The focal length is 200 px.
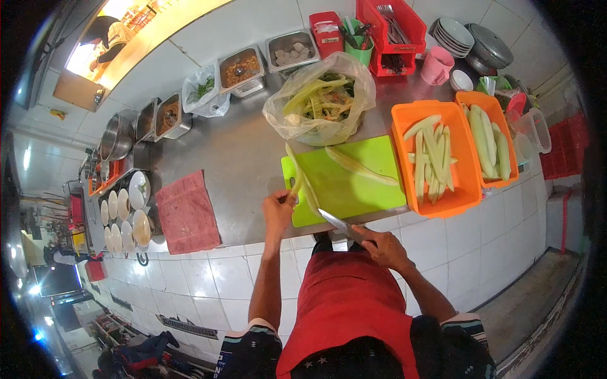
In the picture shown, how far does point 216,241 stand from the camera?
0.59m

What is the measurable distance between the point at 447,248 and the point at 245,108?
168.1cm

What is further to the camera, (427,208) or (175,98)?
(175,98)

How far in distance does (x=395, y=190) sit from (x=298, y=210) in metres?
0.28

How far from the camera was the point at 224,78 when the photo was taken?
56.8cm

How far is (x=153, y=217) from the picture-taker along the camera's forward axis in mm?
732

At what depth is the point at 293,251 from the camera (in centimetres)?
139.0

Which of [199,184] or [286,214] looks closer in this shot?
[286,214]

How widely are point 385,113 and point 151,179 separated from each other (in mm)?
945

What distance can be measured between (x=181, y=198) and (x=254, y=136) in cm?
35.7

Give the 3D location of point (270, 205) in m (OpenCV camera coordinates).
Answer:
(-0.064, 0.034, 0.426)

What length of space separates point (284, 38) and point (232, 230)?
695 millimetres

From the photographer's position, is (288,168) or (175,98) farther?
(175,98)

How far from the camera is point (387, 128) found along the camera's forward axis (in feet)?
1.68

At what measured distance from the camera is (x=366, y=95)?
0.35m

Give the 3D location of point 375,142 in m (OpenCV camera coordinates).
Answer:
(0.216, -0.135, 0.511)

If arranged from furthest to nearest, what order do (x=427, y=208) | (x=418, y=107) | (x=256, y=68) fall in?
(x=256, y=68) → (x=427, y=208) → (x=418, y=107)

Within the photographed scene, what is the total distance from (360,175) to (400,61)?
42.3 centimetres

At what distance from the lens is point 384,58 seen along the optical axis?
46.6 centimetres

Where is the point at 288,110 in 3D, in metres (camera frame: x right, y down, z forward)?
(-0.027, -0.203, 0.463)

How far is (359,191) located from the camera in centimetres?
51.3

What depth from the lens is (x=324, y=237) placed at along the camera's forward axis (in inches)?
51.65

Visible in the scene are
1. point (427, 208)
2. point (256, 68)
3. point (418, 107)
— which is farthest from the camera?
point (256, 68)
